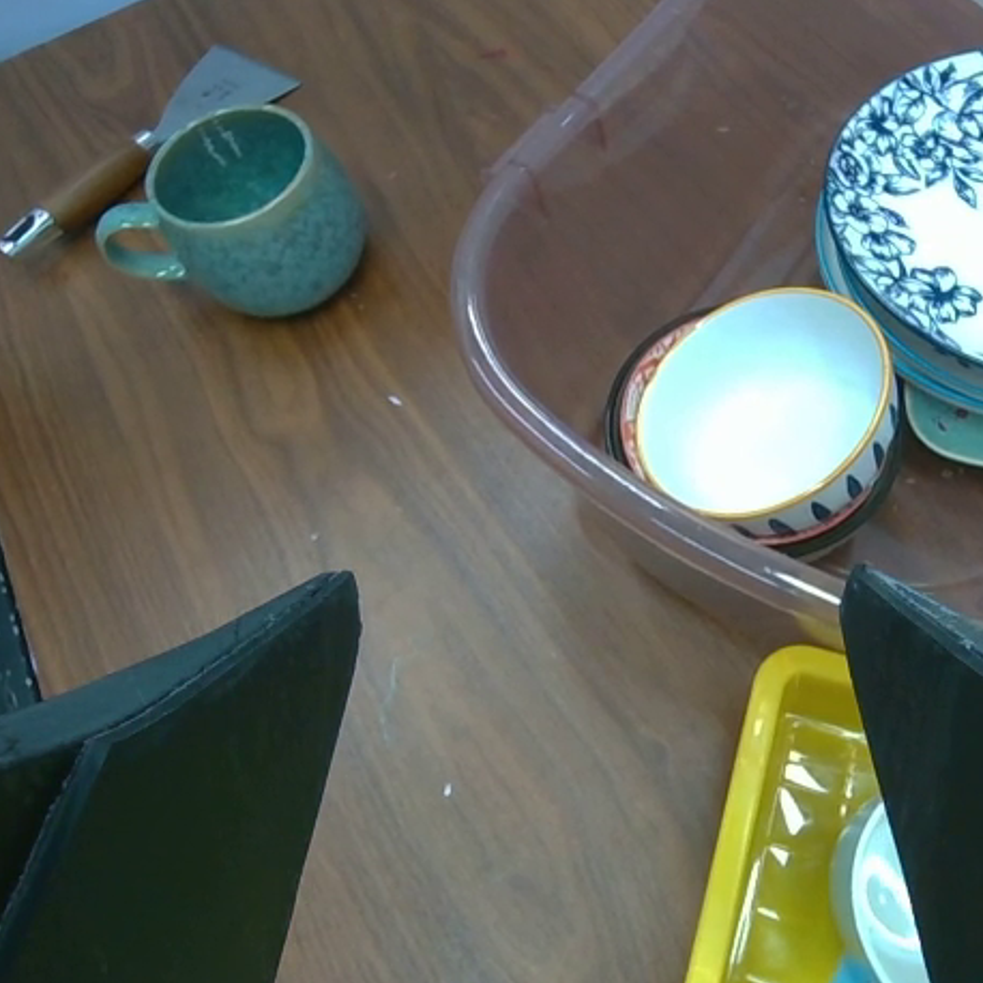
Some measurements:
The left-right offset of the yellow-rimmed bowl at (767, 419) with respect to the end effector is 74 mm to the right.
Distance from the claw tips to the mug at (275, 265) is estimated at 378 mm.
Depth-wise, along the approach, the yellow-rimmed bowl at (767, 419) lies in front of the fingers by 184 mm.
